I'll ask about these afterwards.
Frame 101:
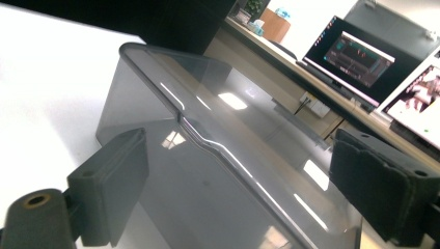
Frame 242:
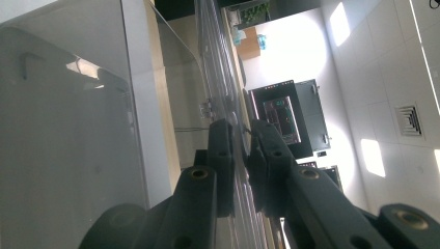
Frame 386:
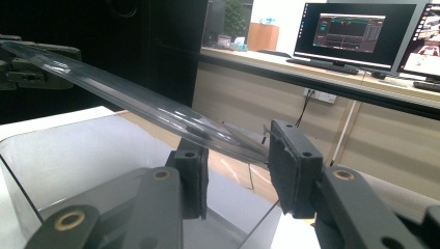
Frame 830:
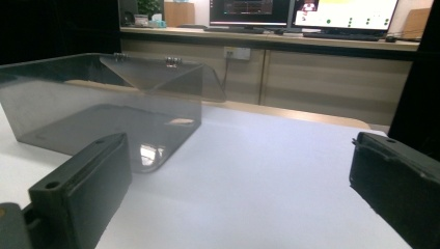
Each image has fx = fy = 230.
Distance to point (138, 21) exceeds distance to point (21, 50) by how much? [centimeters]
Just about 67.4 centimetres.
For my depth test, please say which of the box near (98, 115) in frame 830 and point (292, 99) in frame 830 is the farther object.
I'd go with point (292, 99) in frame 830.
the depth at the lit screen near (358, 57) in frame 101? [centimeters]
Approximately 148.4 centimetres.
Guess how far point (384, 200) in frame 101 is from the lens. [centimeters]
Close to 7.0 centimetres.
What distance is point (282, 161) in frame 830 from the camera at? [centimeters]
Around 29.2 centimetres.
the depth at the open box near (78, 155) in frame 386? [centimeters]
It's roughly 27.0 centimetres from the lens.
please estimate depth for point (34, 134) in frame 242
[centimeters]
It's 16.2 centimetres away.
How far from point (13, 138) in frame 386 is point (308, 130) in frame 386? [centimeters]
Roughly 136.8 centimetres.
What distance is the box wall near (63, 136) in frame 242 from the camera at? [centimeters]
Depth: 18.8 centimetres.
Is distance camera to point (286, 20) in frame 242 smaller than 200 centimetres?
nope
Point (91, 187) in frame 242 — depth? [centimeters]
20.6 centimetres from the camera.
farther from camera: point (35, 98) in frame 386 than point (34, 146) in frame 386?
yep
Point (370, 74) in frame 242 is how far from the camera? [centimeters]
310.2 centimetres.
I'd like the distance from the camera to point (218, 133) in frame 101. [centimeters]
The depth is 16.2 centimetres.
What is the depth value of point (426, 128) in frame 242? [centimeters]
Looks like 237.1 centimetres.
